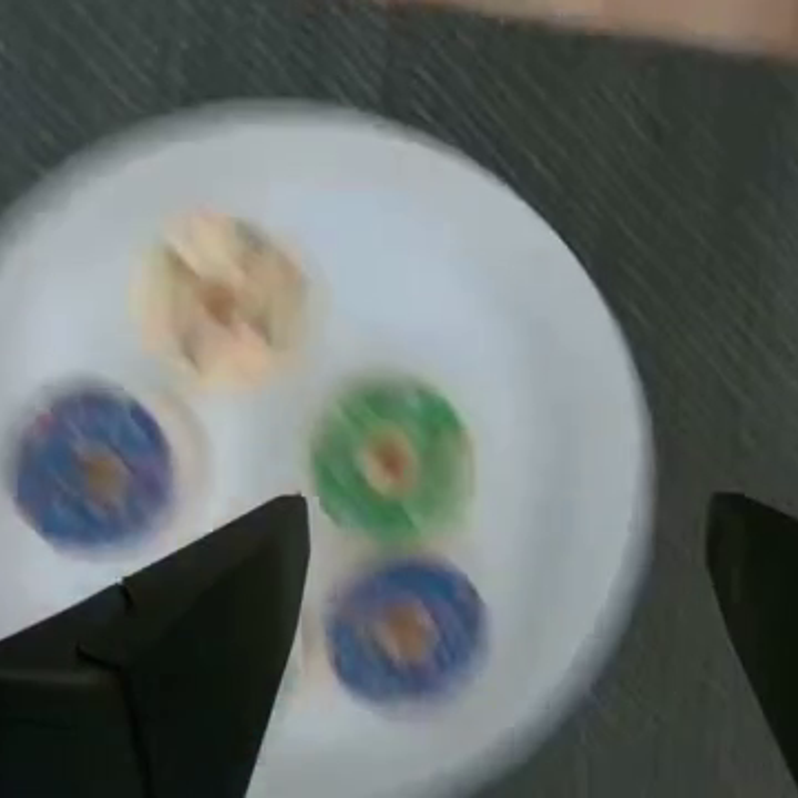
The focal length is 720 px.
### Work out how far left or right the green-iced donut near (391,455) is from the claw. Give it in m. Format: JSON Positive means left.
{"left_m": 0.026}

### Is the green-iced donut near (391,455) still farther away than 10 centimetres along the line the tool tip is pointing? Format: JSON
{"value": false}

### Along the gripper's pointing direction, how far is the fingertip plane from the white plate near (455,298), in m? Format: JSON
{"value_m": 0.114}

